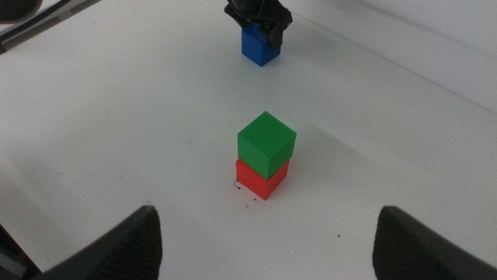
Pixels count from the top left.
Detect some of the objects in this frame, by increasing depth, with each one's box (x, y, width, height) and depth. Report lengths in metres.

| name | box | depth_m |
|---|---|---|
| green cube | [238, 112, 59, 68] | 0.392 |
| red cube | [236, 159, 54, 41] | 0.455 |

